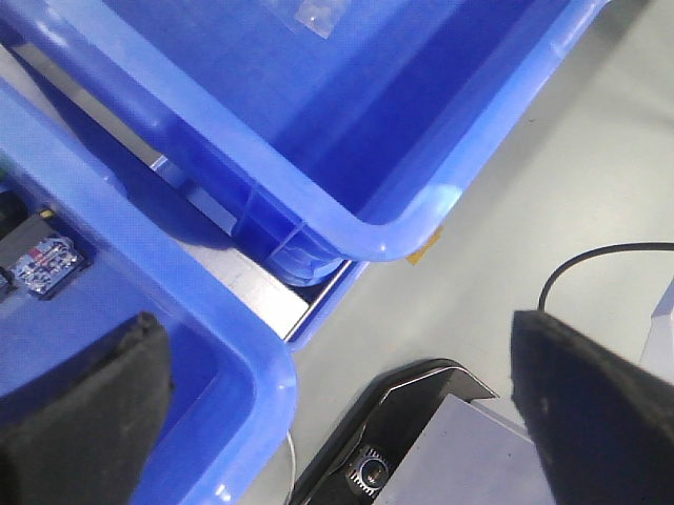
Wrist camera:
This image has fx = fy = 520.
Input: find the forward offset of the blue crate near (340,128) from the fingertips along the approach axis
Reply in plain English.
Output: It's 29.3 centimetres.
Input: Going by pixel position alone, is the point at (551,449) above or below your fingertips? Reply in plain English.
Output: The point at (551,449) appears below the fingertips in the picture.
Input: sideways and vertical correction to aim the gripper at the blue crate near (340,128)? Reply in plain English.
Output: The offset is 0.7 centimetres to the right and 0.8 centimetres up.
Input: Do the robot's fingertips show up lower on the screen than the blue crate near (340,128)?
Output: Yes.
